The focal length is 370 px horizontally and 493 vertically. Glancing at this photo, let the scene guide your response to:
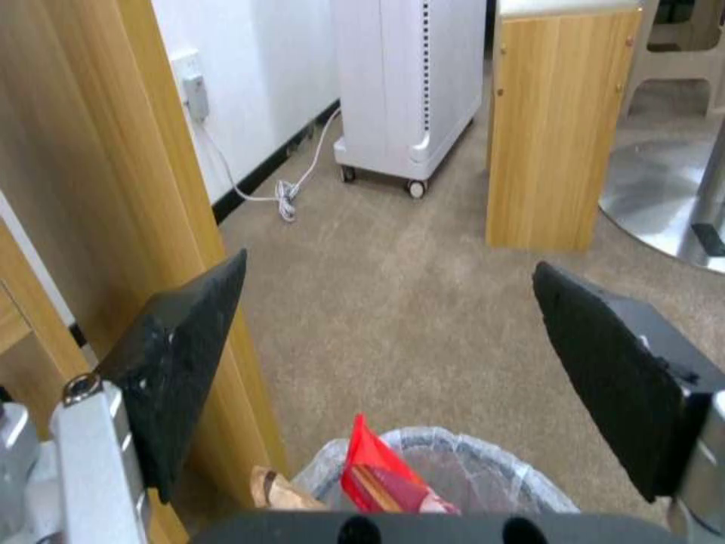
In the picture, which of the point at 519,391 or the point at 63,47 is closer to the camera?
the point at 63,47

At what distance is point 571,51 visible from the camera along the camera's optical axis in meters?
0.706

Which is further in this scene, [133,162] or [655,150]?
[655,150]

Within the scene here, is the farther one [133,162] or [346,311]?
[346,311]

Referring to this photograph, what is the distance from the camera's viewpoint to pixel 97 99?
0.292 metres

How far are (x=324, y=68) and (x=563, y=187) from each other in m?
1.142

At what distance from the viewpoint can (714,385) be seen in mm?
72

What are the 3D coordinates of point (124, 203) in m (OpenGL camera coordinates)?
(-0.221, 0.049, -0.344)

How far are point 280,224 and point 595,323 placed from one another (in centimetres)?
111.4

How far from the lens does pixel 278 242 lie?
1.086 meters

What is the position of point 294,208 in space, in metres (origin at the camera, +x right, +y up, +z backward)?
(-0.212, 0.158, -1.202)

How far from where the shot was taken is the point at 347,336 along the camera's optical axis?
806mm

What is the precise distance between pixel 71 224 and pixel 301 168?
39.47 inches

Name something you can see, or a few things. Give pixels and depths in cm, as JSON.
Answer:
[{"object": "wooden panel", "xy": [114, 189], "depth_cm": 34.1}]

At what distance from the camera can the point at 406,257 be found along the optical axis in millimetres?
961

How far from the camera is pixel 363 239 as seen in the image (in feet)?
3.413

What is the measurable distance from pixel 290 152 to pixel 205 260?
1219 millimetres

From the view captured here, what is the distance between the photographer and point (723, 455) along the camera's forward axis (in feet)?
0.220
